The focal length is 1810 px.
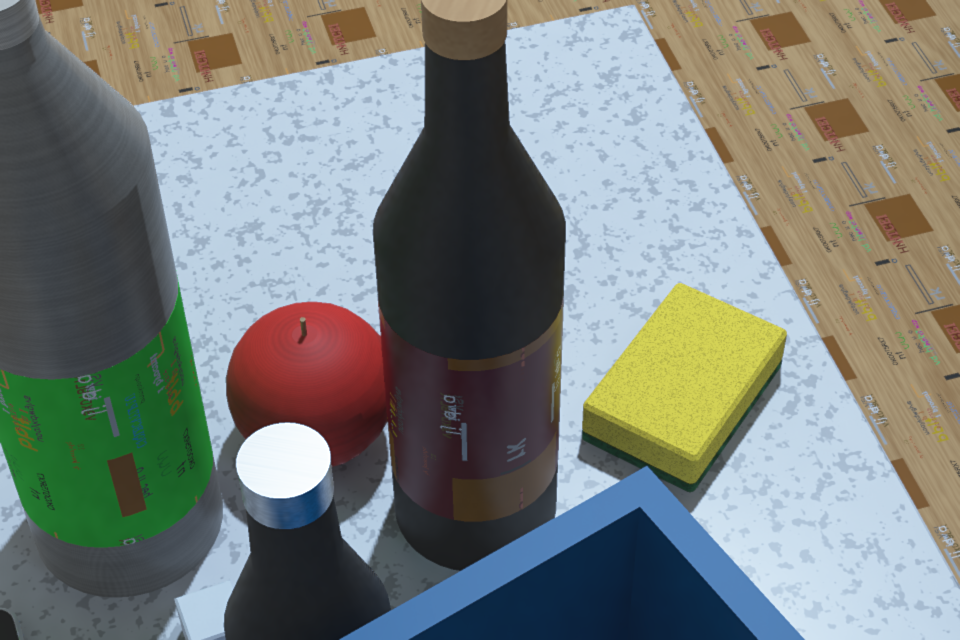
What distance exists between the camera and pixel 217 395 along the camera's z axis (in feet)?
2.942

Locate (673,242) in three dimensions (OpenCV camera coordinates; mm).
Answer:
(103, -41, 962)

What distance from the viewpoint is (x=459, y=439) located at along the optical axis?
75.3 centimetres

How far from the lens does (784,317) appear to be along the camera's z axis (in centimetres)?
92.6

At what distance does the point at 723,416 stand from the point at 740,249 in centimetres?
13.8

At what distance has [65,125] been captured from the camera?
2.097ft

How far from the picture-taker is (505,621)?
2.098 ft

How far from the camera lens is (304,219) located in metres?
0.977

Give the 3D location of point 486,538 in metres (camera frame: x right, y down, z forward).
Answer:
(0.003, 0.097, 0.807)

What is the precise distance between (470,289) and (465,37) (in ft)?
0.350

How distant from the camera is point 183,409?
0.762 m

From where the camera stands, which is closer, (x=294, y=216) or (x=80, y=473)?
(x=80, y=473)

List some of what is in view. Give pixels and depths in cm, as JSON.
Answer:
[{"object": "sponge", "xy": [683, 386], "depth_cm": 86.2}]

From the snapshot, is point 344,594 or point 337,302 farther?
point 337,302

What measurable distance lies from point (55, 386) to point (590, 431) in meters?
0.271

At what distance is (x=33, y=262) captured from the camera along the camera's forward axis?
2.146 ft

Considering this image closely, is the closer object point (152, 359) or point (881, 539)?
point (152, 359)

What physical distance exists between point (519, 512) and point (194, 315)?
227 millimetres
